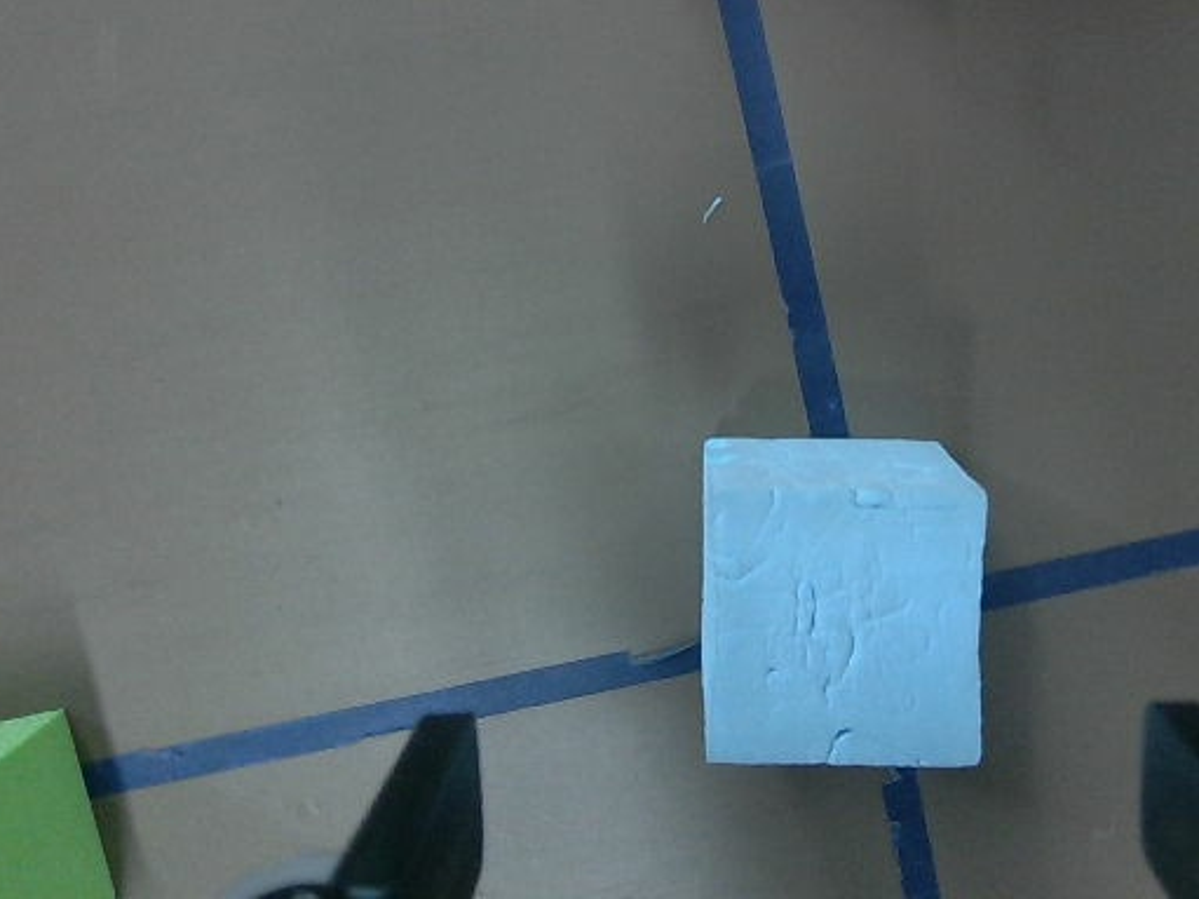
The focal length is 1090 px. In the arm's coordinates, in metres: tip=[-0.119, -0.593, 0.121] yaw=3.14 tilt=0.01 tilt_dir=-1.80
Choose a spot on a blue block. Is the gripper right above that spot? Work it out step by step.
Blue block: at (841, 545)
Spot straight below the gripper: (779, 583)
Offset right in the picture ≈ 0.013 m
Offset up in the picture ≈ 0.008 m
Picture right, in the arm's axes = (cos(yaw), sin(yaw)) = (cos(3.14), sin(3.14)) = (-1.000, 0.002)
Picture up, in the arm's axes = (-sin(yaw), cos(yaw)) = (-0.002, -1.000)
Move = offset right × picture right + offset up × picture up = 0.013 × (-1.000, 0.002) + 0.008 × (-0.002, -1.000) = (-0.013, -0.008) m
Target = tip + move = (-0.119, -0.593) + (-0.013, -0.008) = (-0.132, -0.601) m
Length of the move = √((-0.013)² + (-0.008)²) = 0.015 m
Lined up (within 0.02 m)? 0.015 < 0.02, so yes
